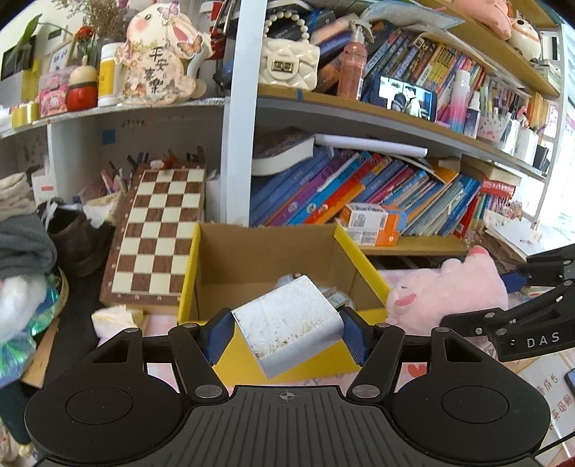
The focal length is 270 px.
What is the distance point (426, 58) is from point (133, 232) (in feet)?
2.25

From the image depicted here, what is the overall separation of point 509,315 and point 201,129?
71.3 cm

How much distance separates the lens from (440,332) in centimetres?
8.7

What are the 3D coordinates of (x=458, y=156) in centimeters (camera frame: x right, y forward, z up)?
(54.5, 70.0, 29.3)

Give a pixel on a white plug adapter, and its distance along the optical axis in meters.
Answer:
(290, 325), 0.131 meters

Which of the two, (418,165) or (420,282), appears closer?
(420,282)

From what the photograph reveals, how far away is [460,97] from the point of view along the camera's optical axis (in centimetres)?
44.4

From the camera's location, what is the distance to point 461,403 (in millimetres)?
47

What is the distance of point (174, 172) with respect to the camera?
1.522 ft

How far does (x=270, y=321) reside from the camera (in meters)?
0.13

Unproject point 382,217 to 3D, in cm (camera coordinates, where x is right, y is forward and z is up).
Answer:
(19.7, 53.8, 6.4)

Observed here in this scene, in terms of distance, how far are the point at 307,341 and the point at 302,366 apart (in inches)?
7.52

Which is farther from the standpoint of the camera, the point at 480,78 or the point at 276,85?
the point at 480,78

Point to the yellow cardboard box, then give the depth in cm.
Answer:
[344,237], 42.2 cm

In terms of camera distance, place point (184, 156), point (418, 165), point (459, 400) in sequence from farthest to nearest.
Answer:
point (184, 156), point (418, 165), point (459, 400)

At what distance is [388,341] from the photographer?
8.6 centimetres

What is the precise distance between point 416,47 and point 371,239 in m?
0.46

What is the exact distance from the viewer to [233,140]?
15.20 inches

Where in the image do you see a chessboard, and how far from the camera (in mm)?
(161, 230), 397 mm

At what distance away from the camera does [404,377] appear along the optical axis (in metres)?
0.32
